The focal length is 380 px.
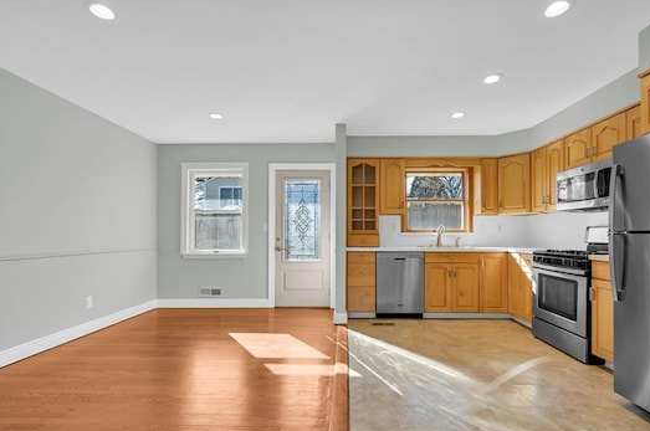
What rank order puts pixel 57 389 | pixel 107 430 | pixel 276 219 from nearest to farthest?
pixel 107 430 → pixel 57 389 → pixel 276 219

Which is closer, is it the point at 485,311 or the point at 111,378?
the point at 111,378

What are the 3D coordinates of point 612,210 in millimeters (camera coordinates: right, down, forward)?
(1884, -31, 2396)

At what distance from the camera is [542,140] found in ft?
15.5

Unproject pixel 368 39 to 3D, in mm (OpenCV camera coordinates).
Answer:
(319, -1267, 2754)

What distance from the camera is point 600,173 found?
137 inches

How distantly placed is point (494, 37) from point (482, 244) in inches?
133

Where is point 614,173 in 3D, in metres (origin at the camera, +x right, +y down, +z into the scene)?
(1.88, -0.27, 2.38)

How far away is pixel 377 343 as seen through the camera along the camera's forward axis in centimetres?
381

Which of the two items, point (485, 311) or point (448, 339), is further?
point (485, 311)

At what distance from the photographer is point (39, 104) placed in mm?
3730

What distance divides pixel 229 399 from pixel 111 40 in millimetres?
2666

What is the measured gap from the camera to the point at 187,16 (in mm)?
2509

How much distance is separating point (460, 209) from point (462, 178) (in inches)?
18.4

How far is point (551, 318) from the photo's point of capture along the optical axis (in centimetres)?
368

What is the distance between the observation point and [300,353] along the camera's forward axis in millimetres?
3464

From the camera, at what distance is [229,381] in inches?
110

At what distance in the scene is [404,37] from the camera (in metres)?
2.74

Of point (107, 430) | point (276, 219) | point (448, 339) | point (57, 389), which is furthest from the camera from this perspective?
point (276, 219)

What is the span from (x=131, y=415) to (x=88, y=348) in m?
1.80

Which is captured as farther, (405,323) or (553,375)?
(405,323)

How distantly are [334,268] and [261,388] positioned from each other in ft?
8.00

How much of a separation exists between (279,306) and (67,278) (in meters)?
2.71
